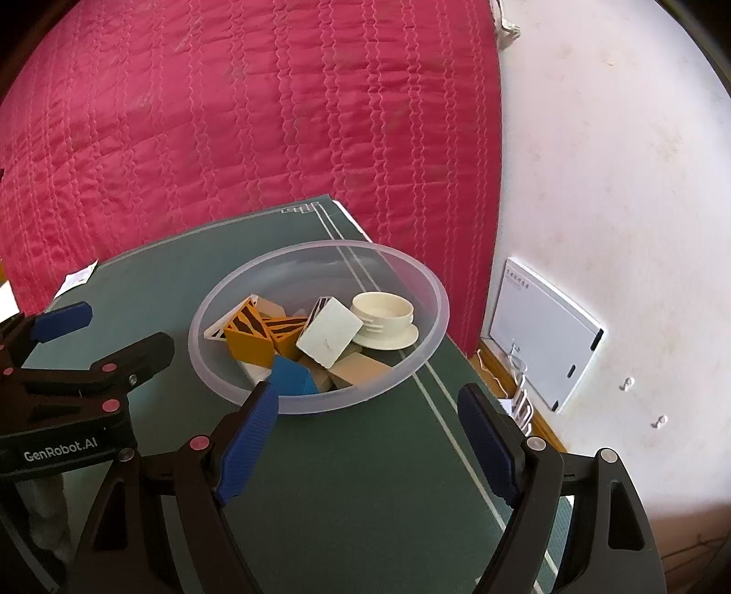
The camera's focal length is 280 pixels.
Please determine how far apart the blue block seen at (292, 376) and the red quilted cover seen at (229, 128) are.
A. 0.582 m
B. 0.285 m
A.
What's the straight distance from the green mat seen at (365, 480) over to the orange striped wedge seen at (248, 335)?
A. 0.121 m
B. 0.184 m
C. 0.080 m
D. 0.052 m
A.
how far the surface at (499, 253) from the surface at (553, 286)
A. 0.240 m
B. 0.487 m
A.
